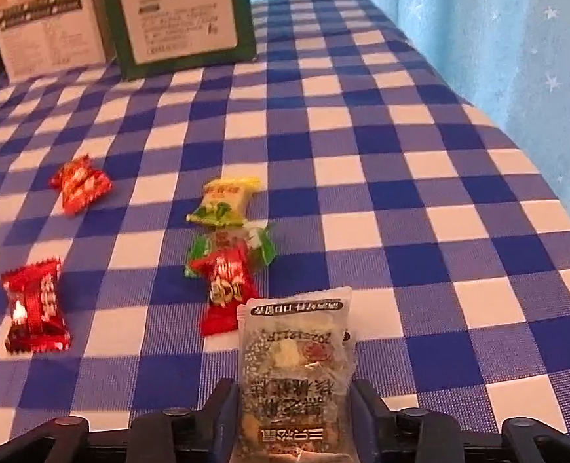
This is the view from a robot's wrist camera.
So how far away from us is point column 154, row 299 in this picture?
22.5 centimetres
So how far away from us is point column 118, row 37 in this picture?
40.2 centimetres
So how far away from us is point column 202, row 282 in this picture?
23.0 centimetres
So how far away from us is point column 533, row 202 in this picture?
25.5 centimetres
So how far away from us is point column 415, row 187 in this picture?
27.3 centimetres
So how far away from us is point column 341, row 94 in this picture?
35.8 centimetres
